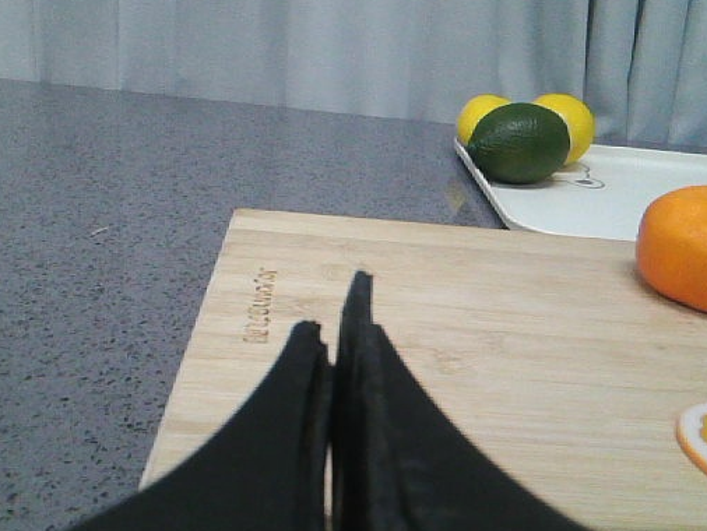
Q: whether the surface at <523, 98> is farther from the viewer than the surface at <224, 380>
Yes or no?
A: yes
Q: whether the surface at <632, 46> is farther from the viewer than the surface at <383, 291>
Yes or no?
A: yes
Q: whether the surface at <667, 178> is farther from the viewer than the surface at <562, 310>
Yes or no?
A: yes
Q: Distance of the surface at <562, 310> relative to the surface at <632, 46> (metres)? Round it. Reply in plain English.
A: It's about 0.54 m.
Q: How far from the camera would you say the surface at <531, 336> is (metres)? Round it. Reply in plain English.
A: 0.31 m from the camera.
